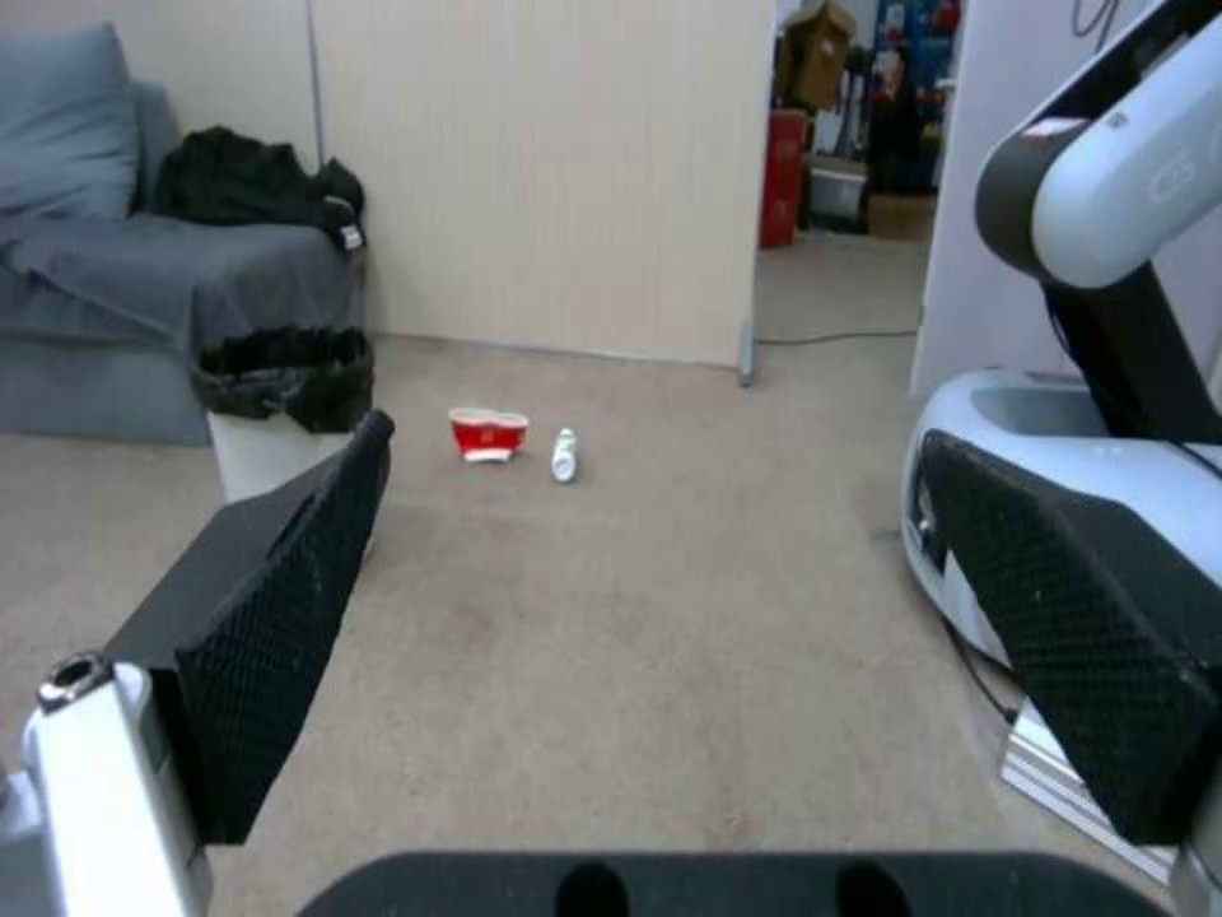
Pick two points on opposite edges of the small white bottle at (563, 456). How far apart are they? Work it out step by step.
Actual span ≈ 10.5 cm
Edge pixels: (563, 428), (563, 483)
Span in pixels = 483 − 428 = 55 px
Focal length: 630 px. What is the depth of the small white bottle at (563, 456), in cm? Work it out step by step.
Depth = focal length × actual span ÷ span in pixels = 630 × 10.5 ÷ 55 = 120.3 cm
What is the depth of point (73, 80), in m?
1.588
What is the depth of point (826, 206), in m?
4.311
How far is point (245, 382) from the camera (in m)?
0.807
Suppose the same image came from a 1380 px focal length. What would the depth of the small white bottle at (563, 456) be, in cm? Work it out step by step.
Depth = focal length × actual span ÷ span in pixels = 1380 × 10.5 ÷ 55 = 263.5 cm
